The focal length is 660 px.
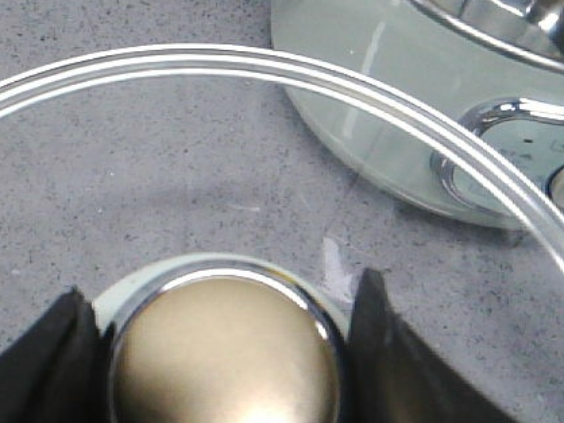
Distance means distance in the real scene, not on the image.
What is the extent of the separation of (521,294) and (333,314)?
26.7 centimetres

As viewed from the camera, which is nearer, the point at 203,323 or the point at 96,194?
the point at 203,323

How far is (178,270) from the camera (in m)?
0.117

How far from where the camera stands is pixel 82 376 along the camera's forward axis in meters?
0.105

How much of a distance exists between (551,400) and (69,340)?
0.963 feet

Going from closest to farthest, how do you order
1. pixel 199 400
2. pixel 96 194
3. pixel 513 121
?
1. pixel 199 400
2. pixel 513 121
3. pixel 96 194

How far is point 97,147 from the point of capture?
1.197 ft

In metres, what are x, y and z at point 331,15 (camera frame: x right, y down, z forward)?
(0.022, -0.089, 0.301)

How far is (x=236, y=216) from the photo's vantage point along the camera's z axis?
35.6 cm

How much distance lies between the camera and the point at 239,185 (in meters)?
0.366

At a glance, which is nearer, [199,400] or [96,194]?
[199,400]

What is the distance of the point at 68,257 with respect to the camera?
33.1 cm

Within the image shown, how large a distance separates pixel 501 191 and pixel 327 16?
151 millimetres

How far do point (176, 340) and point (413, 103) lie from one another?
111 millimetres

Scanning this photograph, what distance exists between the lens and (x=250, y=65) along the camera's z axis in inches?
7.39

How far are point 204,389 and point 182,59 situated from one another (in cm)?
10.6

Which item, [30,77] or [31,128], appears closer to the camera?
[30,77]

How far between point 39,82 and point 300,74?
72mm

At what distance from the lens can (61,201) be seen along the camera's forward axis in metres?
0.345

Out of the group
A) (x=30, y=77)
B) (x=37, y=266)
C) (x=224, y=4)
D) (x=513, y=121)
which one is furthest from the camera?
(x=224, y=4)

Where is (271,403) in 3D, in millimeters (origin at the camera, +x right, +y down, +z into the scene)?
(-2, 31, 107)

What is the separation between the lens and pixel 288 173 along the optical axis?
374 mm

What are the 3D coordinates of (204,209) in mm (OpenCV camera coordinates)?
(-42, -1, 355)
